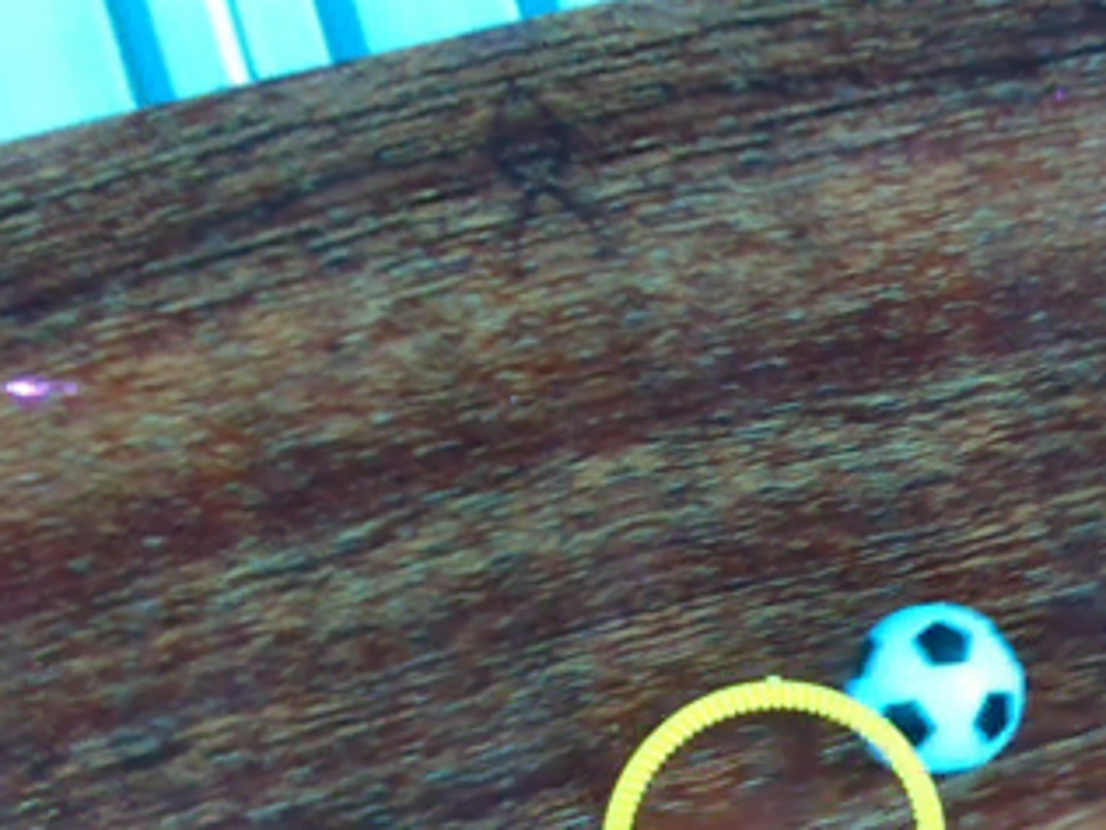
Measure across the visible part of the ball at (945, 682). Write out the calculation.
Real span ~ 3.6 cm
Endpoints: (880, 620), (1007, 741)
Apparent span = sqrt((1007 - 880)**2 + (741 - 620)**2) = 175 px
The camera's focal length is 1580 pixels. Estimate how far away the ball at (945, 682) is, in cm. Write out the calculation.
Depth = focal length * real span / apparent span = 1580 * 3.6 / 175 = 32.5 cm
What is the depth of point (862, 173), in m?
0.315
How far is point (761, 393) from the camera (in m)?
0.315
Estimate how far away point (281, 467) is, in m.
0.307
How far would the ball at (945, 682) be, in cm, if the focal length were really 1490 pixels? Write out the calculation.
Depth = focal length * real span / apparent span = 1490 * 3.6 / 175 = 30.7 cm
